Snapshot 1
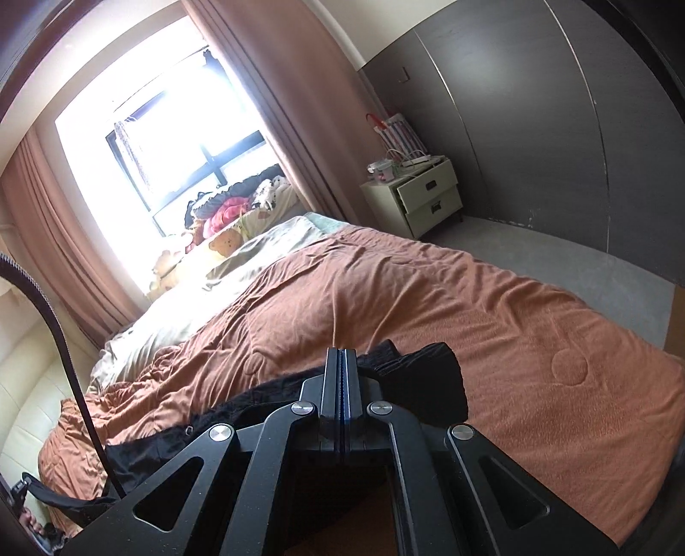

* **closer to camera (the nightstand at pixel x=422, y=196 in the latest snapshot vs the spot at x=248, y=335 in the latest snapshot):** The spot at x=248, y=335 in the latest snapshot
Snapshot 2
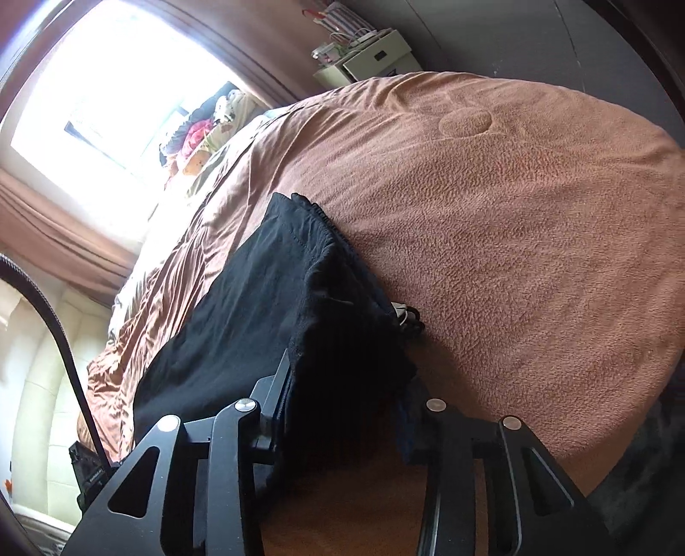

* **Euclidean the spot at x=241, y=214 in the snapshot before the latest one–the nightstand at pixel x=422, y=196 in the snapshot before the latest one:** 1.0m
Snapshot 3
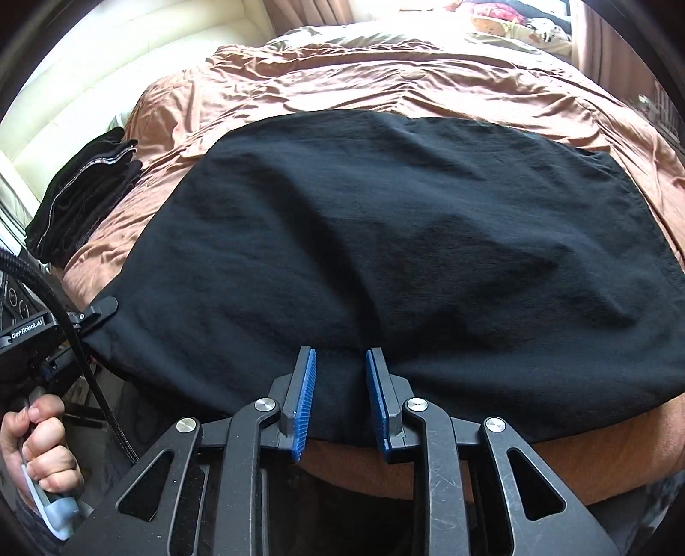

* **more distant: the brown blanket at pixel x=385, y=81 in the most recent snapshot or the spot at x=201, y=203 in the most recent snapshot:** The brown blanket at pixel x=385, y=81 in the most recent snapshot
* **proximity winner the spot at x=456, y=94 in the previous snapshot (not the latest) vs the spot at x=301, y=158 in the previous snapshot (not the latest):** The spot at x=456, y=94 in the previous snapshot (not the latest)
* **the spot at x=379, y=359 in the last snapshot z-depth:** 0.1m
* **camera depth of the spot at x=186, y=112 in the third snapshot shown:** 0.5m
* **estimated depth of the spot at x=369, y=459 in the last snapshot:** 0.1m
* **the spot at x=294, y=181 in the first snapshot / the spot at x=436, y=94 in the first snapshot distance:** 0.9m
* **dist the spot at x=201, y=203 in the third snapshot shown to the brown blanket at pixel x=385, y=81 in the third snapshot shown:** 0.4m
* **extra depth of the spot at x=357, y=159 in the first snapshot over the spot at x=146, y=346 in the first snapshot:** 0.8m
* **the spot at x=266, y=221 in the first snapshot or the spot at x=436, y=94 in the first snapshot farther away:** The spot at x=266, y=221 in the first snapshot
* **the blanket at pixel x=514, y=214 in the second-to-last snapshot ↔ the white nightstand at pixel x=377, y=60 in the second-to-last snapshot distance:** 1.3m
